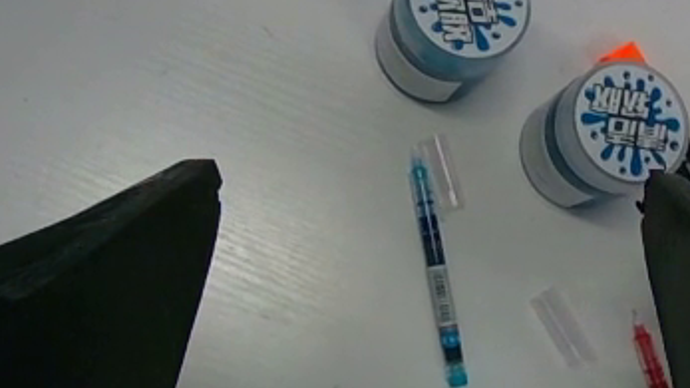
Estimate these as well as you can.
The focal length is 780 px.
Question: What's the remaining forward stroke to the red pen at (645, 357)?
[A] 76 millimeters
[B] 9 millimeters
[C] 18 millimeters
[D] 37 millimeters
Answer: A

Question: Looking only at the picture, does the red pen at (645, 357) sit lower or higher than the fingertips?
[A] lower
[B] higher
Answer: A

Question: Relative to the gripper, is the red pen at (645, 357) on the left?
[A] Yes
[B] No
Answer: B

